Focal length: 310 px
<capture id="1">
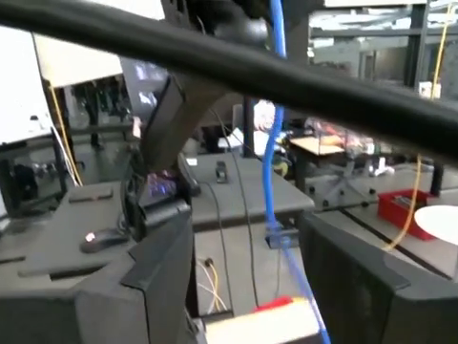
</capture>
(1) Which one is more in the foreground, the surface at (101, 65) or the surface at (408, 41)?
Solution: the surface at (101, 65)
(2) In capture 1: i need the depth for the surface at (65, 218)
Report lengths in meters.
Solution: 1.0 metres
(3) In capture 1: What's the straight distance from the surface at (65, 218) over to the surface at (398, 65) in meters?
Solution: 4.2 metres
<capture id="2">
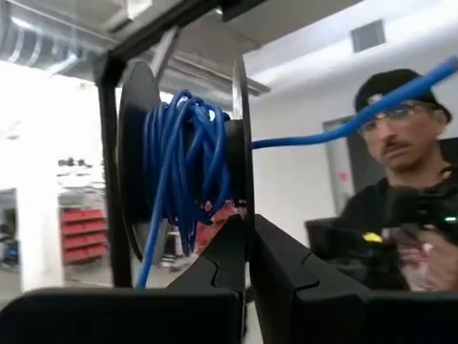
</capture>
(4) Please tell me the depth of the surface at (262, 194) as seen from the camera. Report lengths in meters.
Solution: 3.8 metres
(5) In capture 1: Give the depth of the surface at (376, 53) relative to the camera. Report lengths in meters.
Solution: 3.8 metres
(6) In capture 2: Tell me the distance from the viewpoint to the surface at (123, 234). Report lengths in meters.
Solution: 0.6 metres
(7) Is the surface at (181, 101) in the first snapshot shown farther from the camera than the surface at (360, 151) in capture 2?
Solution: no
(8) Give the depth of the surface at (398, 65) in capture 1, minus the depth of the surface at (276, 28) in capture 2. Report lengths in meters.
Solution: 0.6 metres
